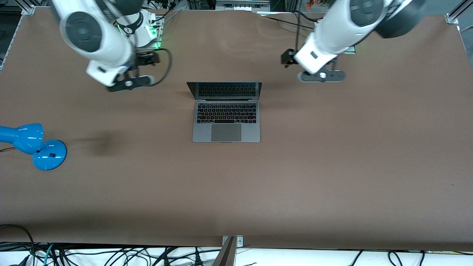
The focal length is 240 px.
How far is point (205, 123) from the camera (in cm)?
111.2
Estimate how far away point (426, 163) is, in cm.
106.2
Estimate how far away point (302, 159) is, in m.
1.07
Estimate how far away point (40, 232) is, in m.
0.97
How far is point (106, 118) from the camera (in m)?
1.13
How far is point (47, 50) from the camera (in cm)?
125.1
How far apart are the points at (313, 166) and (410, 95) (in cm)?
61.5
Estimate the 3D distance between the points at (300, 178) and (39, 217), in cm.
109.7
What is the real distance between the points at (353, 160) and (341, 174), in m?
0.09
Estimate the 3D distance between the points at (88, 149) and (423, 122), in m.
1.54
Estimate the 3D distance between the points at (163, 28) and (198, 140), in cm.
66.9
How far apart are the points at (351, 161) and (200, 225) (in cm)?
70.5
